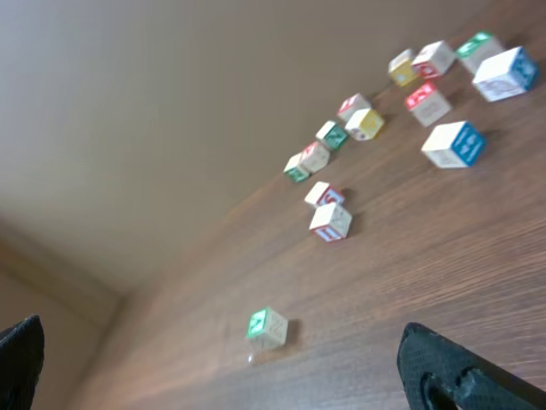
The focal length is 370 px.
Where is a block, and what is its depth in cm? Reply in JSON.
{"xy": [454, 146], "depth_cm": 31.6}
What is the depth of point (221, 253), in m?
0.686
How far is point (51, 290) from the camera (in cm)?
103.7
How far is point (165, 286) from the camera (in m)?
0.843
